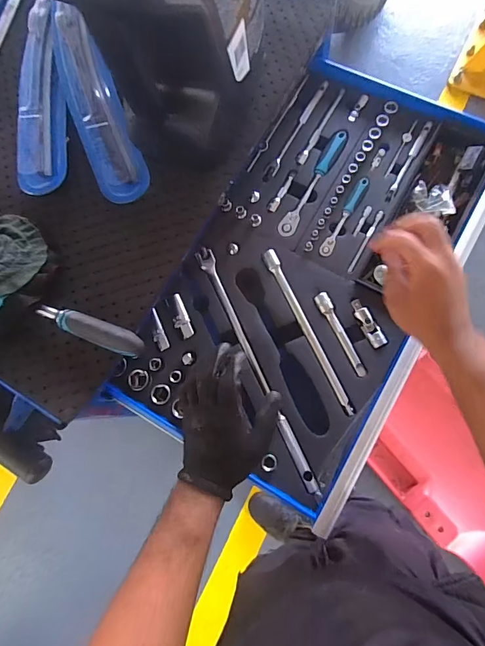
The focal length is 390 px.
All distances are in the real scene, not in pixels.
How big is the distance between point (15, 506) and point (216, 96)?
1560mm

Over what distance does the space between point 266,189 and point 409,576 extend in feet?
1.903

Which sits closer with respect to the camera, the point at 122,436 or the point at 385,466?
the point at 385,466

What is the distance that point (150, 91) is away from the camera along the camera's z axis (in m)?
0.383

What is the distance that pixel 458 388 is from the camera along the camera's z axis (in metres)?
0.389

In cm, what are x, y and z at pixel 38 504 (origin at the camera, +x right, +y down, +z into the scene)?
(-73.4, 65.4, 144.0)

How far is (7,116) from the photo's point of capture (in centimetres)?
57.5

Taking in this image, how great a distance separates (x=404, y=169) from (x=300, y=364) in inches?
12.85

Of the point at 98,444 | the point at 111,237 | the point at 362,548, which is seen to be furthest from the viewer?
the point at 98,444

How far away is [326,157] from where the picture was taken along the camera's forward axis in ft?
1.929

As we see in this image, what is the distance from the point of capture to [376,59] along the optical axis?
5.631 feet

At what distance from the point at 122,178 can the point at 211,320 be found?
219 mm

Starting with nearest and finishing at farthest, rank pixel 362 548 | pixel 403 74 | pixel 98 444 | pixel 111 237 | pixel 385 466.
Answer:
pixel 111 237 → pixel 362 548 → pixel 385 466 → pixel 98 444 → pixel 403 74

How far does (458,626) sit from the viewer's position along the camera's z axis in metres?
0.446

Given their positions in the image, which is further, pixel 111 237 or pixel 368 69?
pixel 368 69

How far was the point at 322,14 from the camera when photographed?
0.542m

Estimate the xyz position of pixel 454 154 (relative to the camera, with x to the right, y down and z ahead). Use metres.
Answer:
(0.316, -0.251, 0.578)

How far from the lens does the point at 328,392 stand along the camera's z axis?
0.516 meters

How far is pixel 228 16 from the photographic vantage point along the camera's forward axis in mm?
386

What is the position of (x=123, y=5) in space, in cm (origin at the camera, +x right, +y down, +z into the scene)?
(-9.1, -24.4, 29.9)

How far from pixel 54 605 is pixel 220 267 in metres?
1.526

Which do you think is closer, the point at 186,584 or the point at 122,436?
the point at 186,584

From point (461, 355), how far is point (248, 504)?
1109 millimetres
